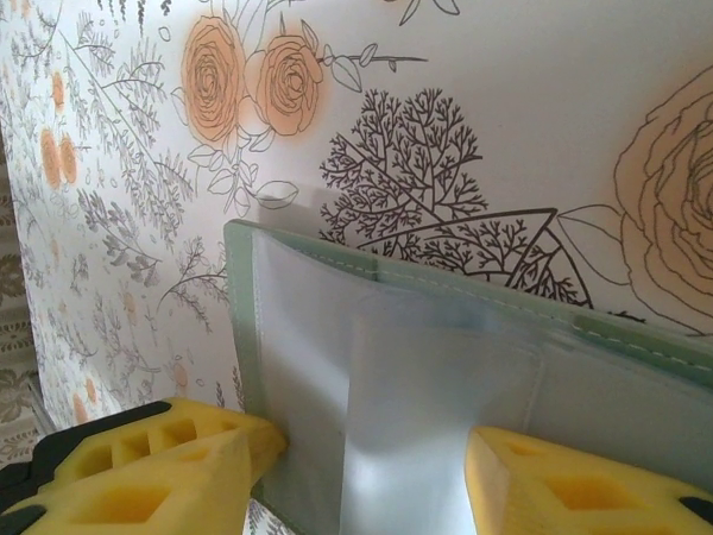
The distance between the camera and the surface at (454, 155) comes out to 9.4 centimeters.
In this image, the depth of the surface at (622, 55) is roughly 7.1 centimeters.
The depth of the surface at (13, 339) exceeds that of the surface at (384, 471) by 40.1 centimeters.
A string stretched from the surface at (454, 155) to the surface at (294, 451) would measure 10.5 centimeters.
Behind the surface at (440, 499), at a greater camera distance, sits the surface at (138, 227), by 11.2 centimeters.
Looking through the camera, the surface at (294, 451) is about 14.7 centimeters away.
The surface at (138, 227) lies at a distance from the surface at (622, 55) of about 20.5 centimeters.
